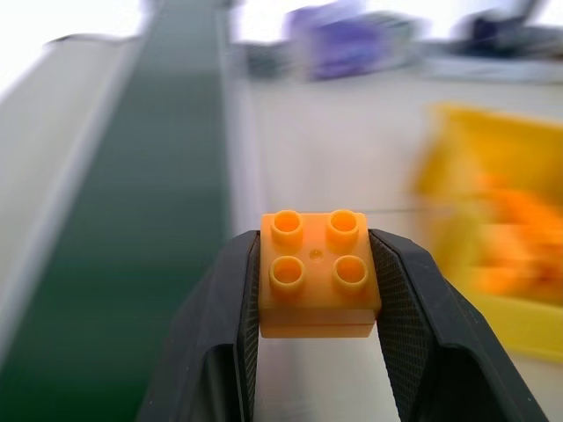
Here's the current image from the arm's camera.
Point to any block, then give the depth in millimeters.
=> (319, 275), 92mm
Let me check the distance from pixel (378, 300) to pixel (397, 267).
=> roughly 15mm
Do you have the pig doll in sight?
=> No
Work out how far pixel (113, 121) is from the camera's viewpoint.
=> I'd say 213mm.
